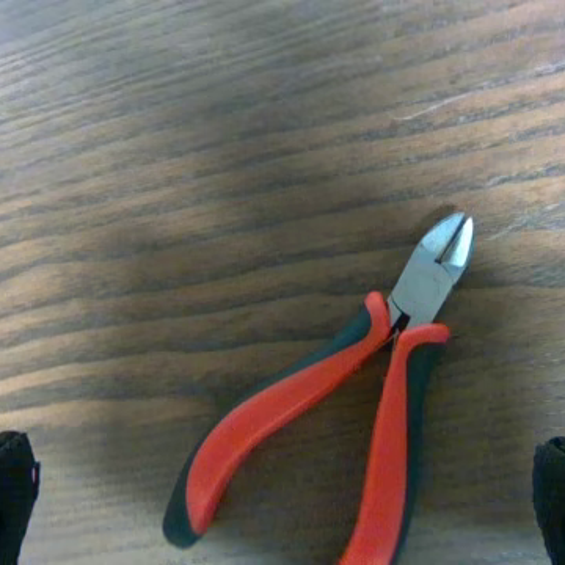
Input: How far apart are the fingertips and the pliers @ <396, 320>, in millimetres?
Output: 53 millimeters
